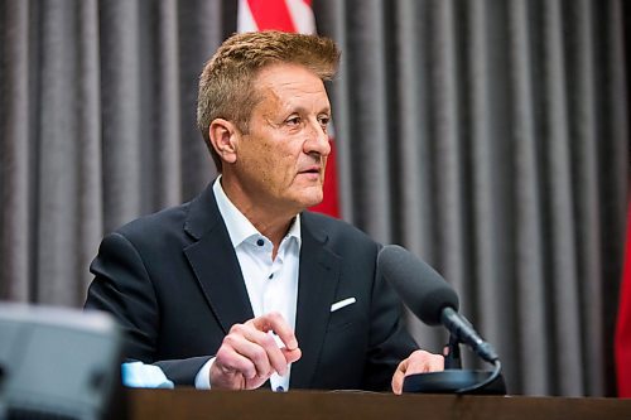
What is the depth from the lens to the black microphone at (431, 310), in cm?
289.3
